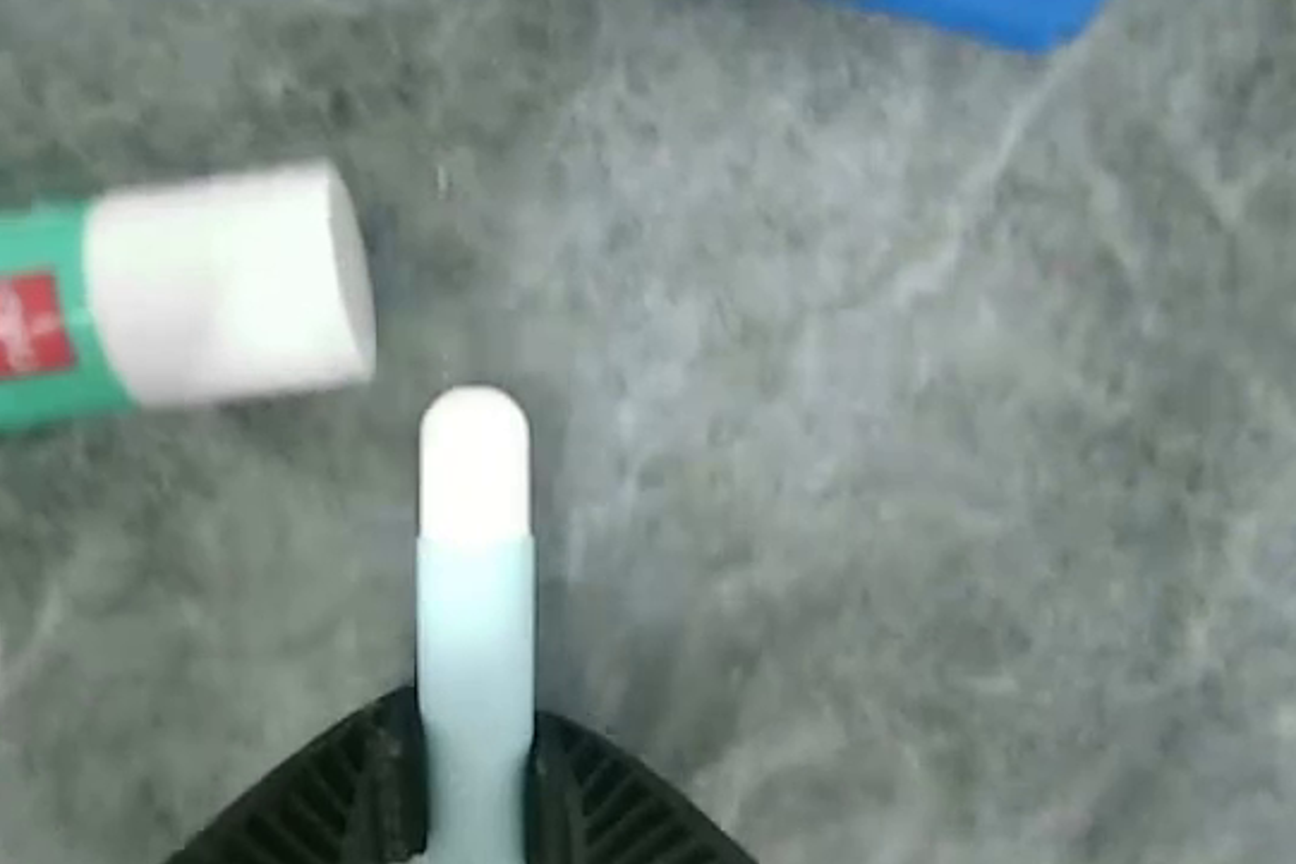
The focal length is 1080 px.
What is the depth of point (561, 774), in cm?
11.3
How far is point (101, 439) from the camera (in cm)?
11.9
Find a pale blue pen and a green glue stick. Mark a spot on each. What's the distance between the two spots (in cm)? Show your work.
Pale blue pen: at (475, 587), depth ≈ 11.6 cm
Green glue stick: at (77, 312), depth ≈ 9.8 cm
Difference in the image plane ≈ 4.3 cm
Depth difference = 11.6 - 9.8 = 1.8 cm
Straight-line distance = √(difference in the image plane² + depth difference²) = √(4.3² + 1.8²) = 4.7 cm
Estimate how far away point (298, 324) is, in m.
0.101
